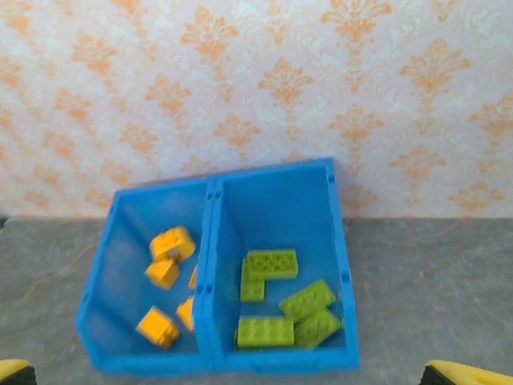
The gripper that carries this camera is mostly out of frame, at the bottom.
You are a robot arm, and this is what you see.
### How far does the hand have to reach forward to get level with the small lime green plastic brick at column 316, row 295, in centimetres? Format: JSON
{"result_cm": 33.0}

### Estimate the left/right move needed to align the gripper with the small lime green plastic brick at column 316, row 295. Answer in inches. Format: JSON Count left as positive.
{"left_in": -4.5}

